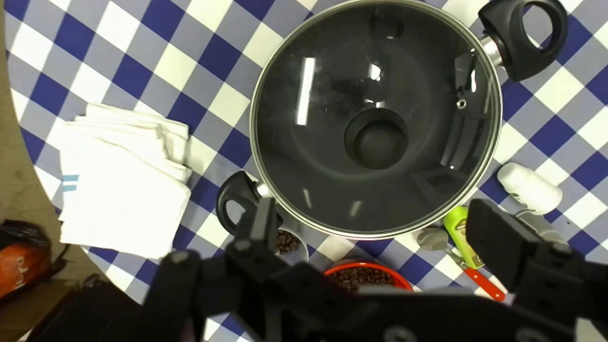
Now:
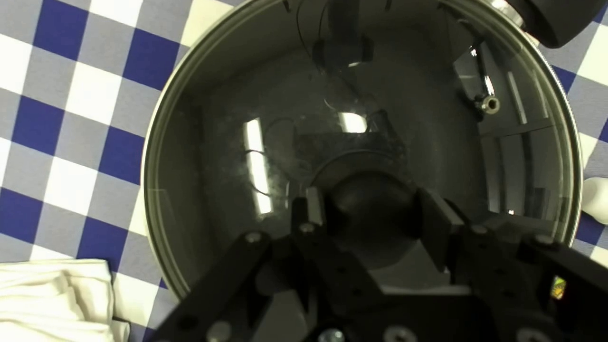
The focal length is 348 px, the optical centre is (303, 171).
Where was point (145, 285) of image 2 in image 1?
[208, 149]
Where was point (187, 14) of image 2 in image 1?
out of view
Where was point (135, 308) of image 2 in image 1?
[197, 161]
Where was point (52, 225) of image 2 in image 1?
[154, 90]
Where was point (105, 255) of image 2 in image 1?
[187, 121]
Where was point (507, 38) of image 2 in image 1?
[487, 69]
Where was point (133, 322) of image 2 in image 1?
[194, 170]
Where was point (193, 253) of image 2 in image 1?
[267, 137]
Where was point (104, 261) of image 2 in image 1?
[186, 125]
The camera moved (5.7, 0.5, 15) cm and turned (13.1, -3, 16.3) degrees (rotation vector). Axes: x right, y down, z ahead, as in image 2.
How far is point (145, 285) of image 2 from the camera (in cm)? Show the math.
In image 1: (208, 149)
Lens distortion: small
Without the rotation = (208, 149) rotated by (-13.1, 3, -16.3) degrees = (234, 253)
Parallax in x = 234 − 145 = 89 px
Pixels from centre = 234 − 303 = -69 px
Depth = (focal length × move right − pixels from centre × move ahead) ÷ parallax = (348 × 5.7 − (-69) × 15) ÷ 89 = (1983.6 − (-1035)) ÷ 89 = 3018.6 ÷ 89 = 33.9 cm
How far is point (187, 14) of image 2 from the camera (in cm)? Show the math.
In image 1: out of view, so can't triangulate
Depth ≈ 29.6 cm
